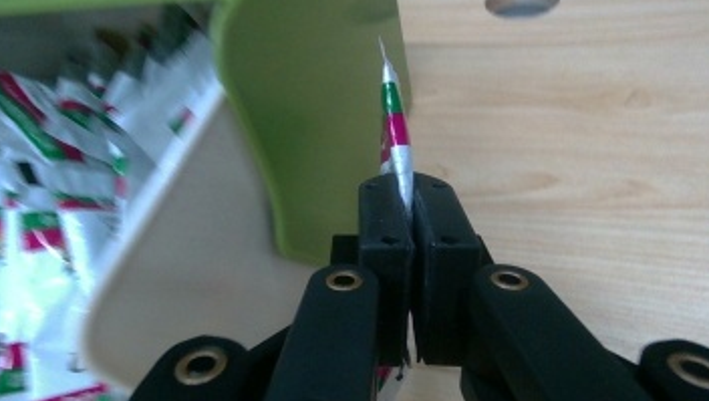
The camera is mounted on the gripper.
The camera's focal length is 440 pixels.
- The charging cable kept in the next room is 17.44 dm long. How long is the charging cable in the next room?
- 17.44 dm
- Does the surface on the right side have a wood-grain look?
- Yes, it does.
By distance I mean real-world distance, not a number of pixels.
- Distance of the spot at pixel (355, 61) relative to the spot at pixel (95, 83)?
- Around 98mm
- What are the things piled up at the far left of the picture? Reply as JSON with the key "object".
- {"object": "small packets"}
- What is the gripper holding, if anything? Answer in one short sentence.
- It is holding a small white packet with green and magenta bands.
